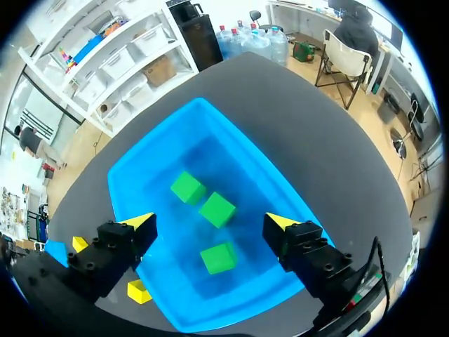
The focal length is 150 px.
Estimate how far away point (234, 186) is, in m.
0.19
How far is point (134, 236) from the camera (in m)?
0.07
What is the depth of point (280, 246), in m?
0.08
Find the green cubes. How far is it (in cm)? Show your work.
Pixel: (216, 209)
Edge pixels: (206, 201), (229, 219)
Size in the image = sqrt((229 - 206)**2 + (219 - 201)**2) = 29 px
Real size ~ 3.1 cm
Distance from the camera = focal length * real size / size in the image = 150 * 3.1 / 29 = 16.0 cm
